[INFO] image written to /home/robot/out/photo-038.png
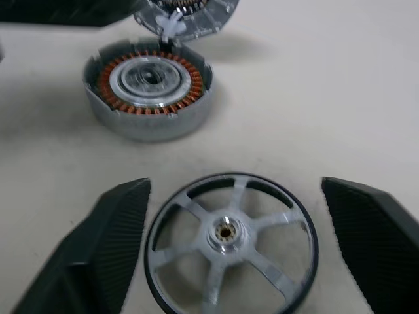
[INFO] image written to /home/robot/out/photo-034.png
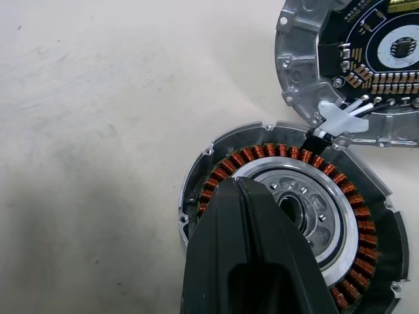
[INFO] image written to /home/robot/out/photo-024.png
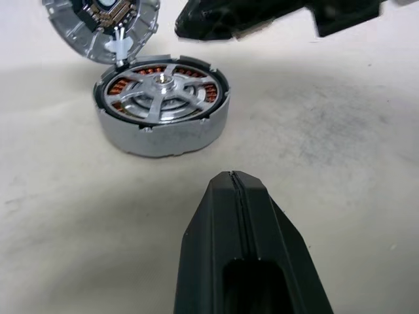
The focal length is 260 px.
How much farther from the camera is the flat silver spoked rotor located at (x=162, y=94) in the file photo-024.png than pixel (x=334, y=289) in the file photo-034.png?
8.0 cm

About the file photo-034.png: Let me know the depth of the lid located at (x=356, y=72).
11.1 cm

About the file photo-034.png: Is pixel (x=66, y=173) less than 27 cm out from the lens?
Yes

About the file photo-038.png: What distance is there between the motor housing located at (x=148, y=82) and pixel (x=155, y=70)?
1.3 cm

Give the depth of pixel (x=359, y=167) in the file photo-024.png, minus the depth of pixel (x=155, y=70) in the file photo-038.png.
-3.1 cm

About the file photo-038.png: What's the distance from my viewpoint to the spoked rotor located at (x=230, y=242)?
11.9 cm

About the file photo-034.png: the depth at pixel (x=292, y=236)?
6.5 cm

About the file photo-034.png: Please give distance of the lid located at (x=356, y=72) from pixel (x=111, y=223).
13.1 cm

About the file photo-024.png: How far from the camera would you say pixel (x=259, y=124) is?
19.1 cm

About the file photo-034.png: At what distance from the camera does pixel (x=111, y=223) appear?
12.3 cm

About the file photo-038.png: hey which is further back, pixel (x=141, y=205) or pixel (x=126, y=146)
Pixel (x=126, y=146)

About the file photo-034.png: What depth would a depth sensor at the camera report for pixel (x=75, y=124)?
15.4 cm

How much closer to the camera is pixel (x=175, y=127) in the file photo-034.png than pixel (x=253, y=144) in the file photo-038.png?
2.4 cm

